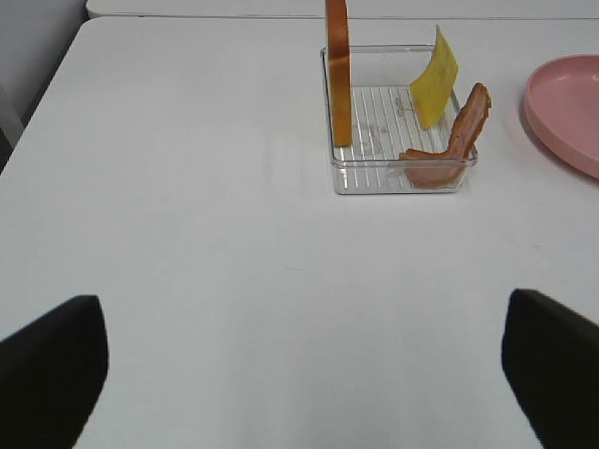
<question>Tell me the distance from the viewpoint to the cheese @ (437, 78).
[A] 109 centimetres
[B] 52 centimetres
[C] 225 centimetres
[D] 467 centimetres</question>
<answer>B</answer>
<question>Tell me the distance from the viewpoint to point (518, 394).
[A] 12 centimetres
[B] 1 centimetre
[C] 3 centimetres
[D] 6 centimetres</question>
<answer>A</answer>
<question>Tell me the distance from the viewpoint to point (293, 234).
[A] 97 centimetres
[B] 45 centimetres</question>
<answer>B</answer>
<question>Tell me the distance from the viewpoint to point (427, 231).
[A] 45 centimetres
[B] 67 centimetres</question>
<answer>A</answer>
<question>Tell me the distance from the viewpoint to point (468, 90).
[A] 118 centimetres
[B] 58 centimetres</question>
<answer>B</answer>
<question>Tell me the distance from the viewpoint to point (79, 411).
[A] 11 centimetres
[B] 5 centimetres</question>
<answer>A</answer>
